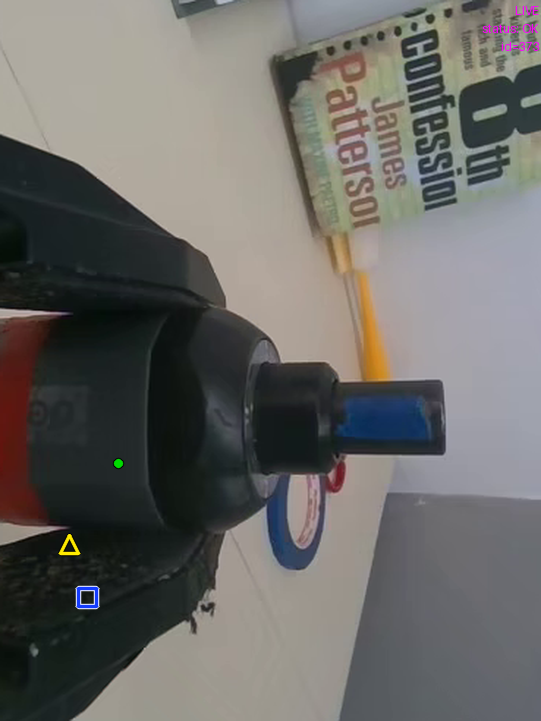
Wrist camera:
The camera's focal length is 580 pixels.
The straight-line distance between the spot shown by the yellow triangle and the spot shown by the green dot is 1.5 centimetres.
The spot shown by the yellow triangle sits 8.0 centimetres from the camera.
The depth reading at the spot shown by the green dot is 7.6 centimetres.
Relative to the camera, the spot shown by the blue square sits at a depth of 6.4 centimetres.
